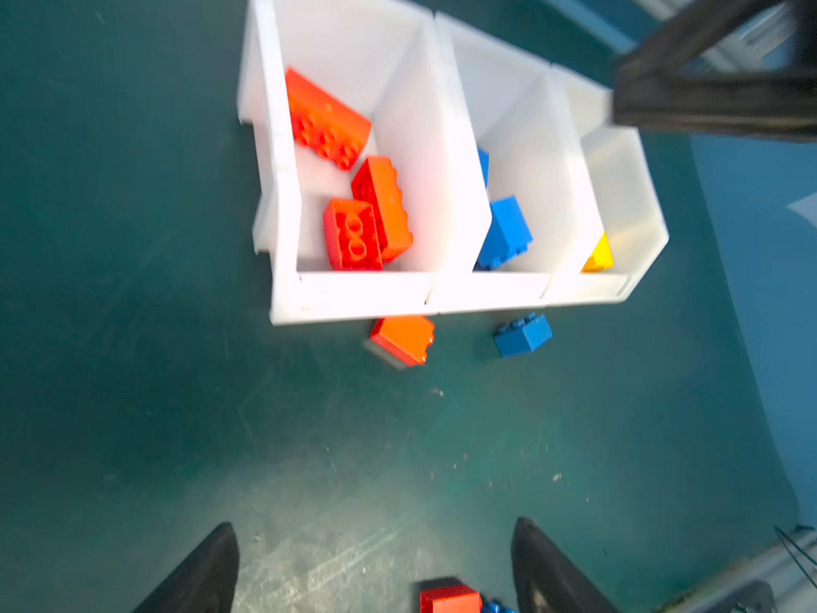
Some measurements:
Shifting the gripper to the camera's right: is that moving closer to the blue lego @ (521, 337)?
Yes
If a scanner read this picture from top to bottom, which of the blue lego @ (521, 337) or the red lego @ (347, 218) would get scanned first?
The red lego
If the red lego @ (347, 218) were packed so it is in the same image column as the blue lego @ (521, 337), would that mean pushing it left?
No
